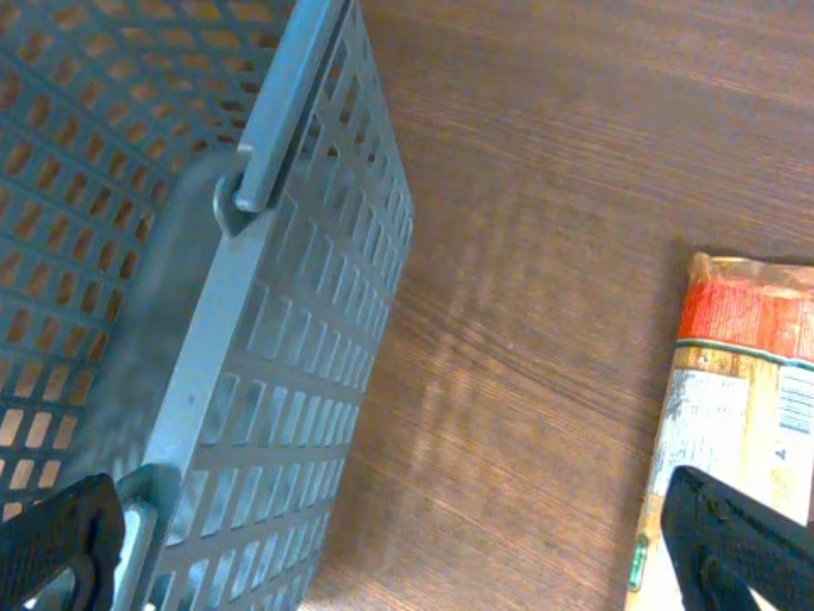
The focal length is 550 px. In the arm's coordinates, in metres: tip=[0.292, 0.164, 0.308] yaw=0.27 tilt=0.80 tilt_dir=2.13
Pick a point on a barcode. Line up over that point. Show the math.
Barcode: at (799, 382)
Where the gripper would land: (520, 485)
Error right in the image ~ 0.171 m
Error up in the image ~ 0.060 m
Image right, in the arm's axes = (cos(yaw), sin(yaw)) = (cos(0.27), sin(0.27)) = (0.964, 0.267)
Image up, in the arm's axes = (-sin(yaw), cos(yaw)) = (-0.267, 0.964)
Move = error right * image right + error up * image up = 0.171 * (0.964, 0.267) + 0.060 * (-0.267, 0.964) = (0.149, 0.103) m
Goal = tip + move = (0.292, 0.164) + (0.149, 0.103) = (0.441, 0.267) m
Distance to move = sqrt(0.149**2 + 0.103**2) = 0.181 m
Lined up to begin with (within 0.02 m)? 0.181 >= 0.02, so no
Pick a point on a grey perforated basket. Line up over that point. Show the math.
Grey perforated basket: at (92, 134)
Where the gripper would land: (520, 485)
Error right in the image ~ -0.286 m
Error up in the image ~ 0.243 m
Image right, in the arm's axes = (cos(yaw), sin(yaw)) = (cos(0.27), sin(0.27)) = (0.964, 0.267)
Image up, in the arm's axes = (-sin(yaw), cos(yaw)) = (-0.267, 0.964)
Move = error right * image right + error up * image up = -0.286 * (0.964, 0.267) + 0.243 * (-0.267, 0.964) = (-0.341, 0.158) m
Goal = tip + move = (0.292, 0.164) + (-0.341, 0.158) = (-0.049, 0.322) m
Distance to move = sqrt((-0.341)**2 + 0.158**2) = 0.376 m
Lined up to begin with (within 0.02 m)? 0.376 >= 0.02, so no
